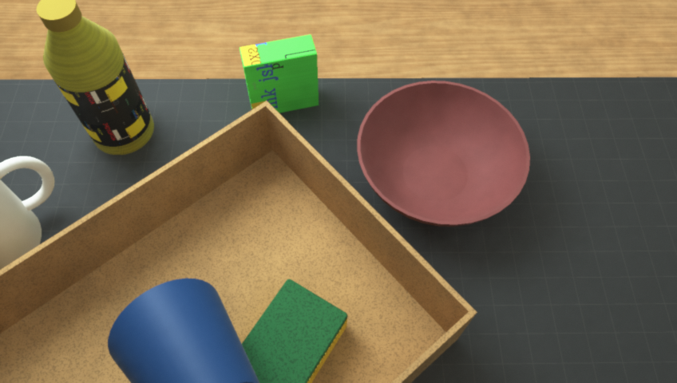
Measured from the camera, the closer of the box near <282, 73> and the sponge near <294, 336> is the sponge.
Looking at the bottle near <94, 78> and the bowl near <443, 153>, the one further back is the bowl.
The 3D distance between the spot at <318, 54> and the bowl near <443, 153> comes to 121 cm.
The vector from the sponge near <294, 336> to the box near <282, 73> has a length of 25 cm.
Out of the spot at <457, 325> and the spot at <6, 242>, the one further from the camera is the spot at <6, 242>.
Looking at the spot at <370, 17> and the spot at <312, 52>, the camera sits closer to the spot at <312, 52>.
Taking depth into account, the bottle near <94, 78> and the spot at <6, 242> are 16 cm apart.
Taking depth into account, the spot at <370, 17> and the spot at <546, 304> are 145 cm apart.
